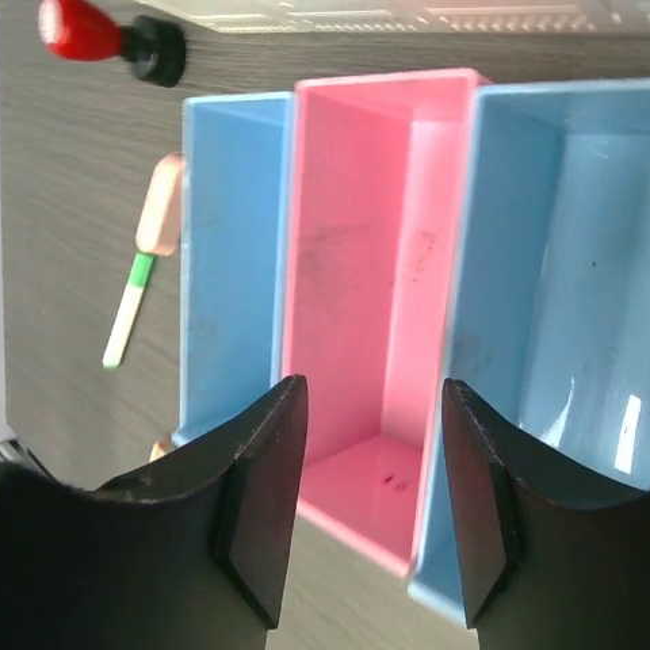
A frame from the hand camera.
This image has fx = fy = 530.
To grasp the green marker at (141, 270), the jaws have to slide left.
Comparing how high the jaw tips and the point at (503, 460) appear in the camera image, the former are higher.
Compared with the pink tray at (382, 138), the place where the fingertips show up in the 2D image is lower.
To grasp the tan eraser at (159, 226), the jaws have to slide left.
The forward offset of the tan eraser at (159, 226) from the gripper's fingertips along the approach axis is 16.8 centimetres.
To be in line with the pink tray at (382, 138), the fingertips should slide 0.2 centimetres right.
